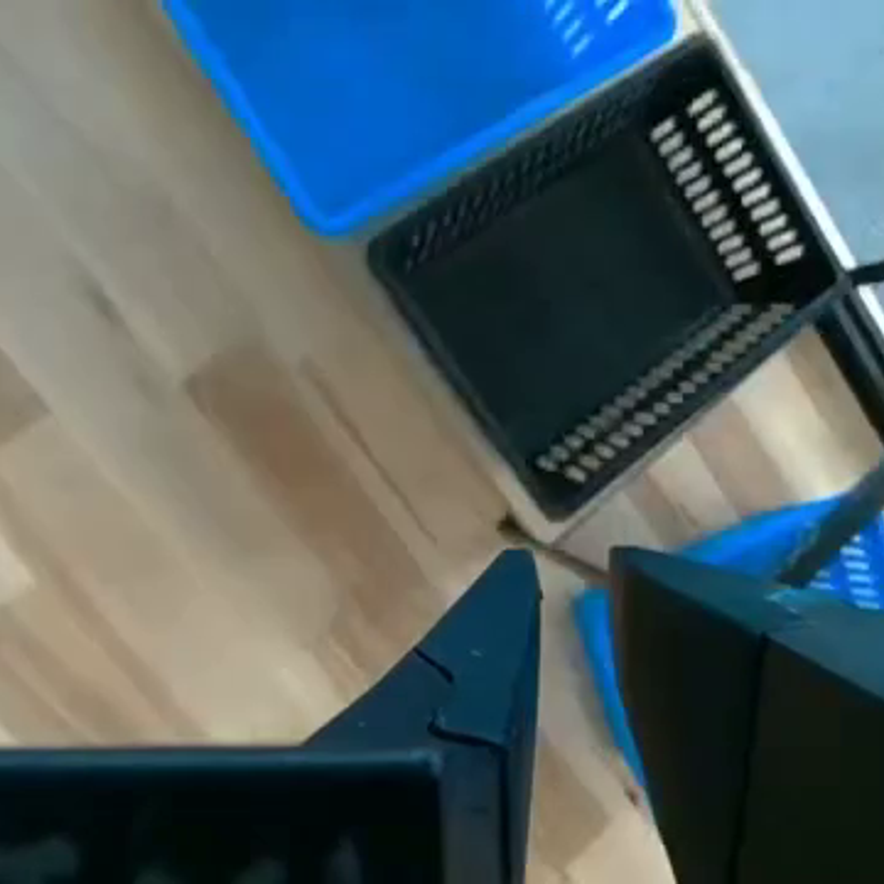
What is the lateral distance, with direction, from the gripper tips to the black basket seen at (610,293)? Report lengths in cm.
Approximately 3.9 centimetres right.
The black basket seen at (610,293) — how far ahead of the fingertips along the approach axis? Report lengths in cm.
Something like 27.7 centimetres.
